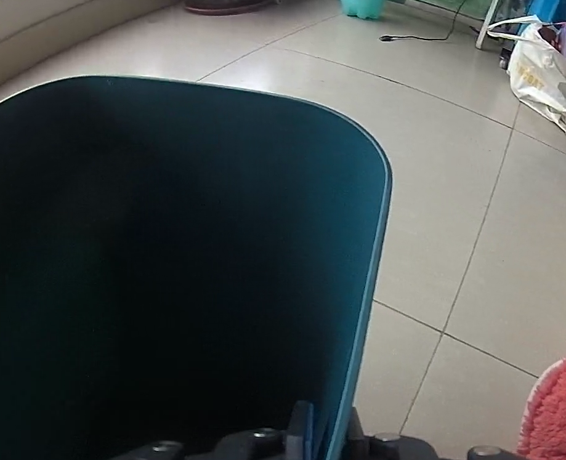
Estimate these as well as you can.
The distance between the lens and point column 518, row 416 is 16 inches.
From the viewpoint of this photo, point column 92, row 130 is 9 inches away.
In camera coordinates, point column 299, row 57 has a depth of 39 inches.
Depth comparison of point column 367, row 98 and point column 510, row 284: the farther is point column 367, row 98.
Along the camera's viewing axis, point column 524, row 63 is 36 inches out.
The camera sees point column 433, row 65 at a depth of 41 inches.
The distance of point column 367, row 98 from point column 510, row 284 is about 19 inches.
